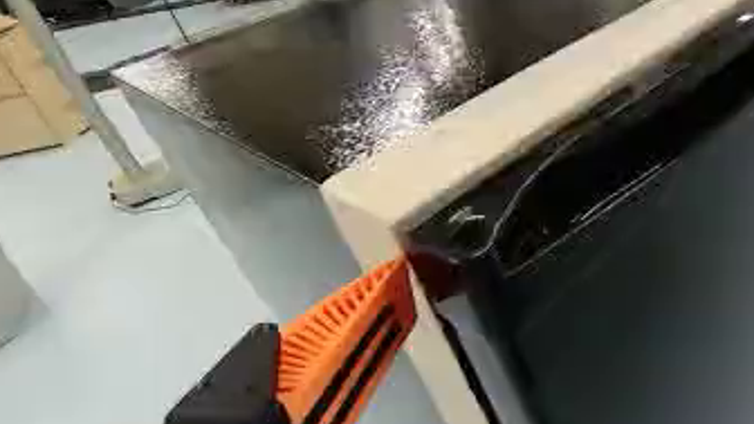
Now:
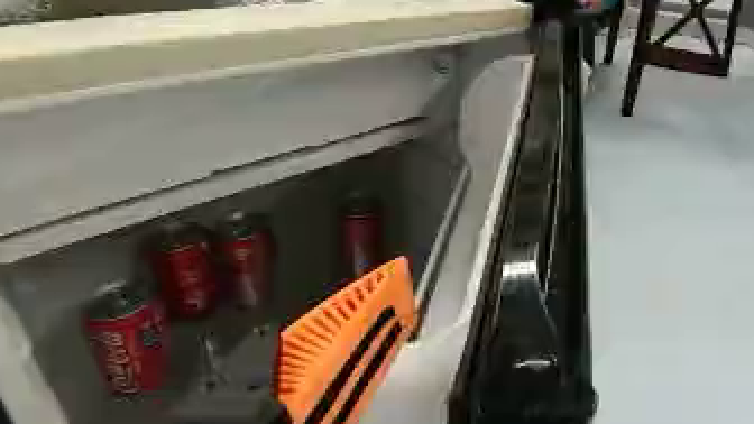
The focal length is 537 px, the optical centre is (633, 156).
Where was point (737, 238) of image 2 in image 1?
out of view
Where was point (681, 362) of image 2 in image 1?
out of view
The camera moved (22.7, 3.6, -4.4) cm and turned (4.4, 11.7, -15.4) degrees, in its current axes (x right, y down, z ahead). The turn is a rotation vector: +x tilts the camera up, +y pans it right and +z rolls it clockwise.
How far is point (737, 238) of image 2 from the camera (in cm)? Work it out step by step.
Same point in image 1: out of view, so can't triangulate
Depth by eye ≈ 169.4 cm
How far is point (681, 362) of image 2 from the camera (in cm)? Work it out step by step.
Same point in image 1: out of view, so can't triangulate
Depth by eye ≈ 120.1 cm
